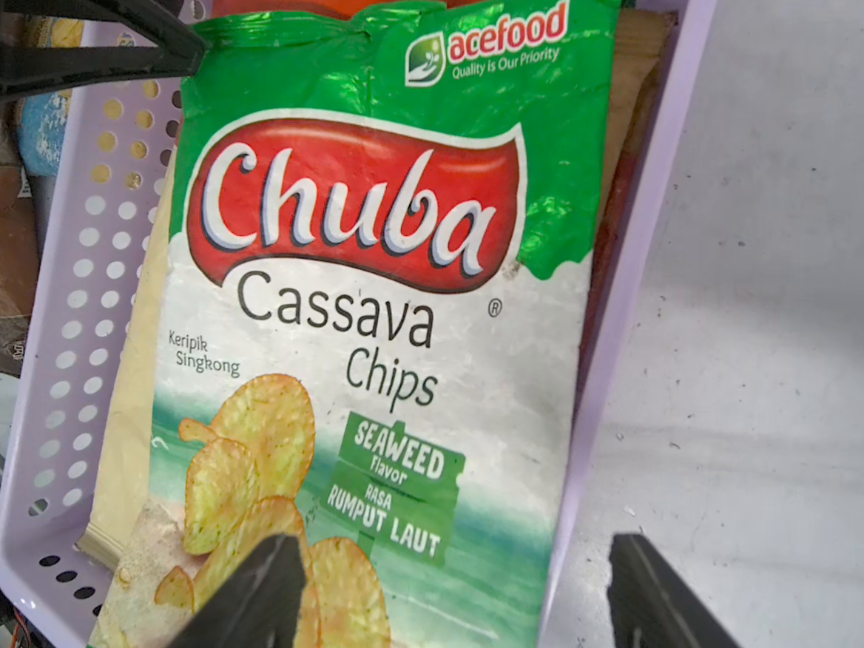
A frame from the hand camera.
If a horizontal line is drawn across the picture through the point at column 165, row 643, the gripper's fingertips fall above it.
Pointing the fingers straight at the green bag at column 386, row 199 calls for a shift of 3 cm to the left and 3 cm up.
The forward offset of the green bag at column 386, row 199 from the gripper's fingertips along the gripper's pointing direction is 11 cm.
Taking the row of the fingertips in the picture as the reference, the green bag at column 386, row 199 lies above it.
